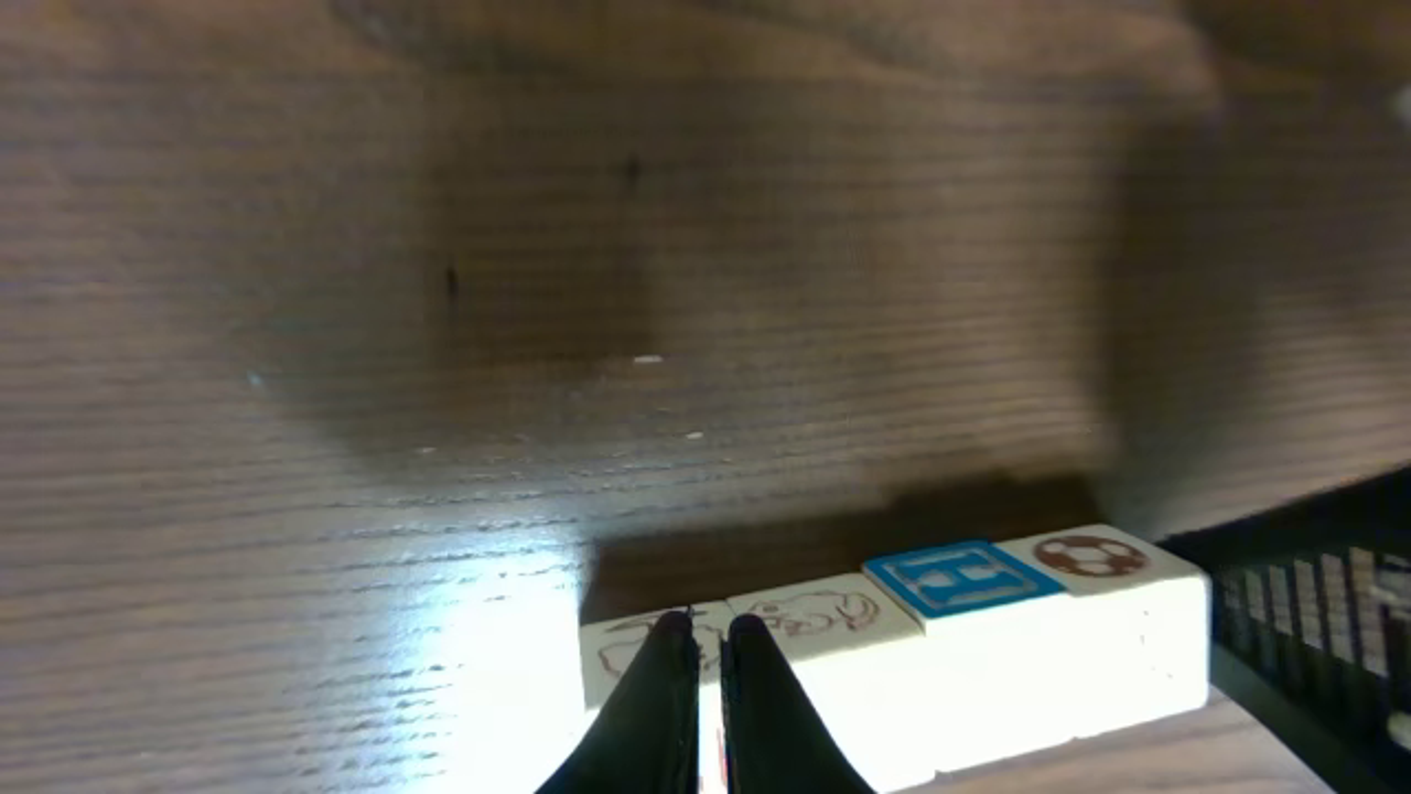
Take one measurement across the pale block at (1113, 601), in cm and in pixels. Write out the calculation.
Actual size ~ 3.9 cm
Edges: (1094, 526), (1145, 720)
Apparent size = sqrt((1145 - 1094)**2 + (720 - 526)**2) = 201 px
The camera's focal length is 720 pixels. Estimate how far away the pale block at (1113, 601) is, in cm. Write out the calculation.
Distance from the camera = focal length * actual size / apparent size = 720 * 3.9 / 201 = 14.0 cm
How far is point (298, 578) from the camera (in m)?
0.13
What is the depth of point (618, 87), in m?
0.13
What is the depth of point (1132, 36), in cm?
15.1
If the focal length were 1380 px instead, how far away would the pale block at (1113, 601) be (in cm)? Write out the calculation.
Distance from the camera = focal length * actual size / apparent size = 1380 * 3.9 / 201 = 26.8 cm
